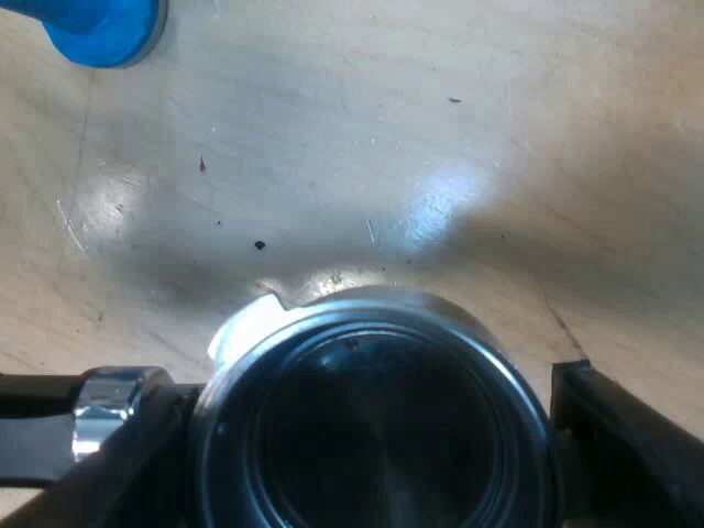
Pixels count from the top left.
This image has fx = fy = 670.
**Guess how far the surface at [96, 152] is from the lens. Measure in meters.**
I'd estimate 0.283 meters.

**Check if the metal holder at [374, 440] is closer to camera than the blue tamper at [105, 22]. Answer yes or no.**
Yes.

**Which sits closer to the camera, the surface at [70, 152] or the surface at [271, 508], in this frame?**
Looks like the surface at [271, 508].

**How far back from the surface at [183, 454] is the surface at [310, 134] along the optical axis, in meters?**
Around 0.157 meters, I think.

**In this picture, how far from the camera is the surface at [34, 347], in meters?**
That's 0.306 meters.

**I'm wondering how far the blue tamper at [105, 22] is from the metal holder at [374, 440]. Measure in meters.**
About 0.205 meters, straight-line.

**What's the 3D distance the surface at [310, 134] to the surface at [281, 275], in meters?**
Straight line: 0.057 meters.

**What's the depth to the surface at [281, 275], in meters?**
It's roughly 0.271 meters from the lens.

